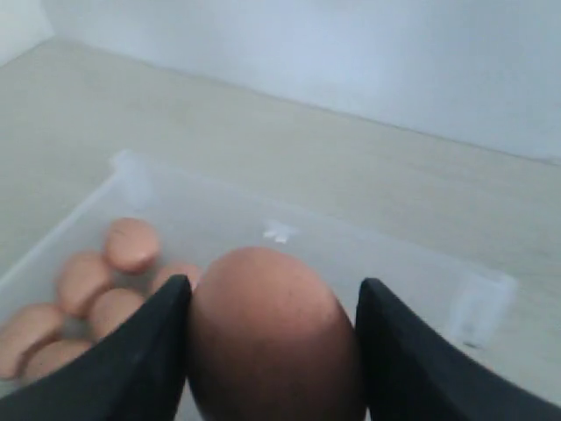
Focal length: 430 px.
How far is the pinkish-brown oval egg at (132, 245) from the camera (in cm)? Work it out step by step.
Actual size ~ 4.5 cm
Edge pixels: (106, 239), (159, 252)
Size in the image = sqrt((159 - 106)**2 + (252 - 239)**2) = 55 px
Distance = focal length * actual size / size in the image = 430 * 4.5 / 55 = 35.2 cm
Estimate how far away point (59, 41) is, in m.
0.762
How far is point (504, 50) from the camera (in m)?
0.390
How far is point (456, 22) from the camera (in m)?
0.393
